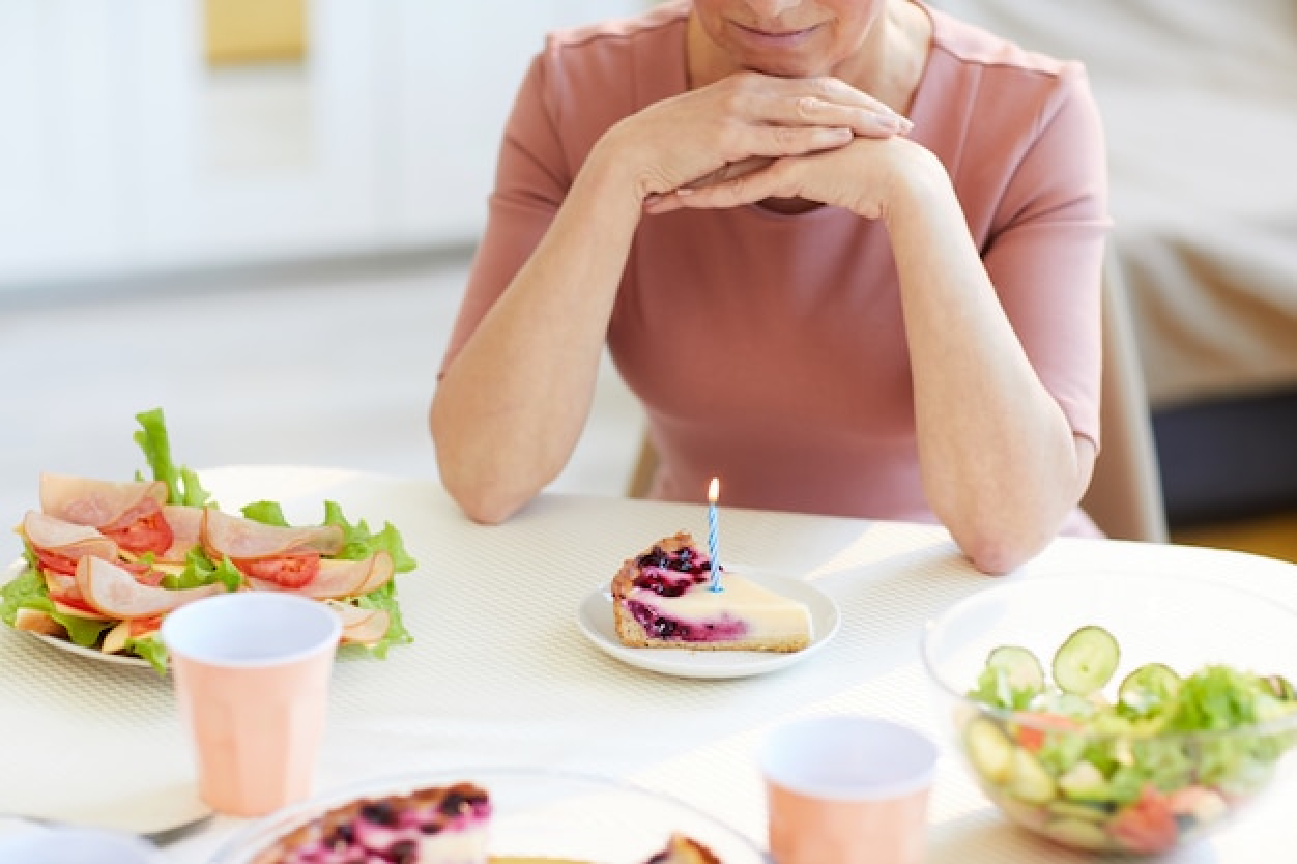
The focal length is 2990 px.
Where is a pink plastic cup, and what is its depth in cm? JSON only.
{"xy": [253, 695], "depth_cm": 154.3}
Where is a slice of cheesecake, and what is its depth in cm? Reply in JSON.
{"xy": [701, 610], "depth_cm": 179.4}
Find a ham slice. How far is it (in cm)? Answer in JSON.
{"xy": [131, 591], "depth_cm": 173.6}
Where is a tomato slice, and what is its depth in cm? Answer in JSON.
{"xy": [282, 568], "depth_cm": 179.6}
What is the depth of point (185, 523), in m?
1.84
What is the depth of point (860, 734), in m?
1.51
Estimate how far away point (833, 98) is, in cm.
203.6
